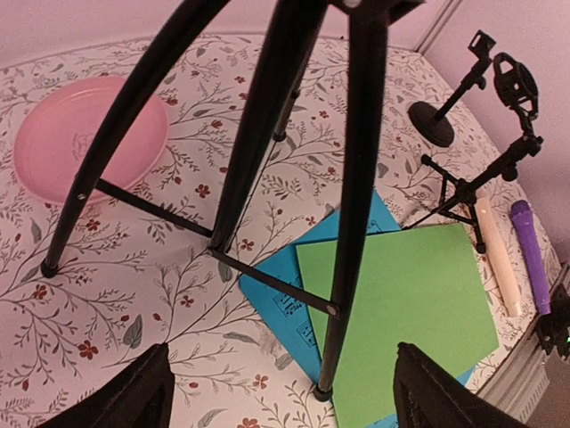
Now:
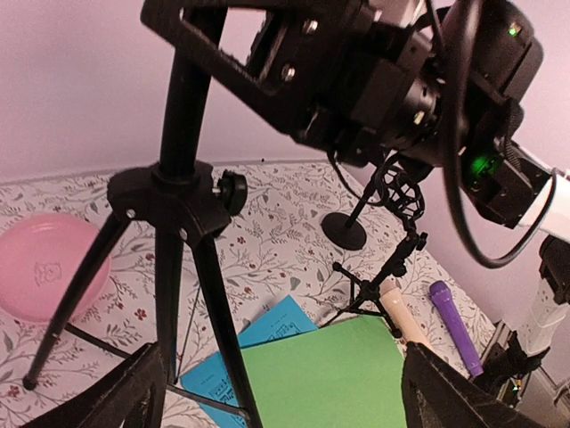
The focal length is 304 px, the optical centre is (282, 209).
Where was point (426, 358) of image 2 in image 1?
on the gripper
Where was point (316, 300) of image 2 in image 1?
[404, 194]
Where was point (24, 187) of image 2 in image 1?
[65, 57]
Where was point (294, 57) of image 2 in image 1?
moved
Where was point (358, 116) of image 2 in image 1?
moved
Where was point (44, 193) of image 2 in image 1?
[90, 60]
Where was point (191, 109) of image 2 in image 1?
moved
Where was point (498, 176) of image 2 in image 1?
moved
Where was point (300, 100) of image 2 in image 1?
moved
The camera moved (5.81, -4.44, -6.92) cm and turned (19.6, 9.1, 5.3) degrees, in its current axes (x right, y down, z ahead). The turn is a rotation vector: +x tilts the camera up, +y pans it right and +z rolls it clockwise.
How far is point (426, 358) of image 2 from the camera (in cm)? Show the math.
Match in image 1: it moves with the camera, so can't triangulate
Depth ~ 7.8 cm
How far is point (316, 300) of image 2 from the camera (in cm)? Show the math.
Match in image 1: (404, 194)
Lens distortion: too large to triangulate
Depth ~ 50.7 cm
